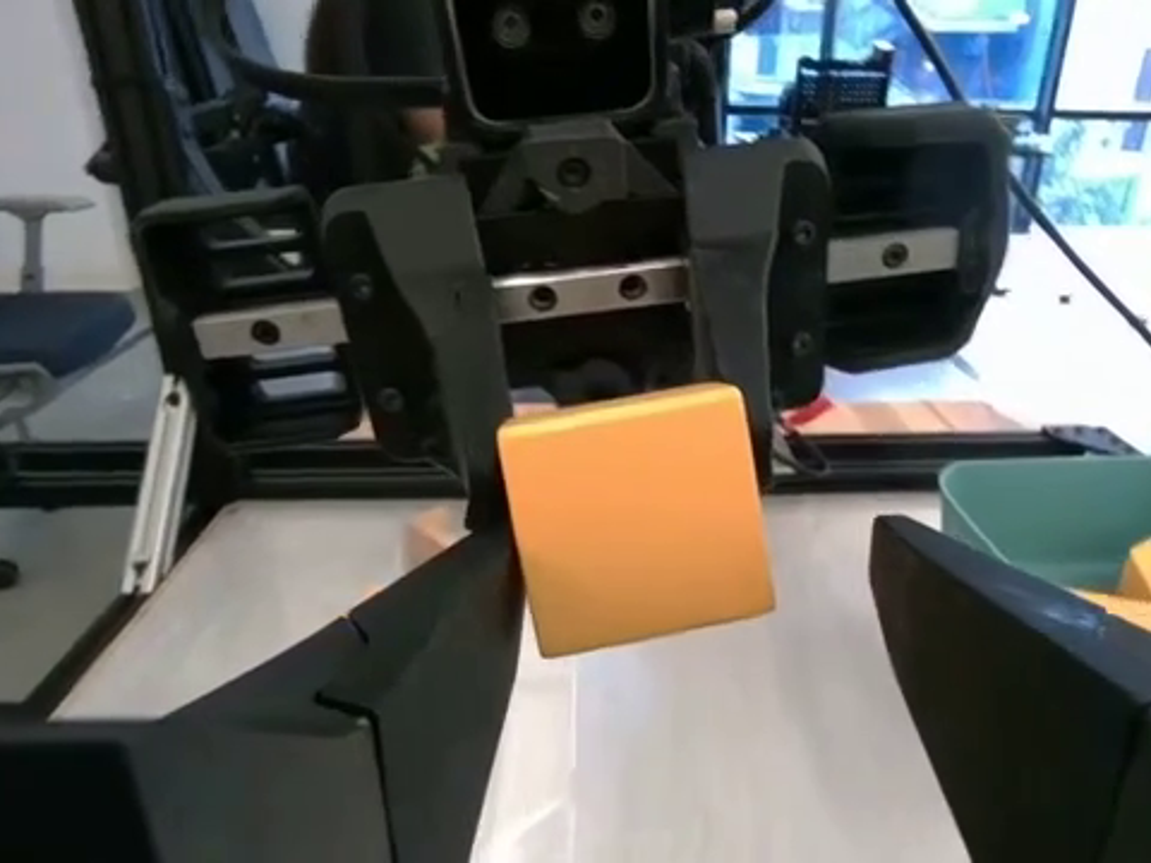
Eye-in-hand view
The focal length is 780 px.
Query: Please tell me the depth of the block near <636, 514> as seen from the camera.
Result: 9.3 cm or so.
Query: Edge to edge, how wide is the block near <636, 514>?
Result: About 3.0 cm.
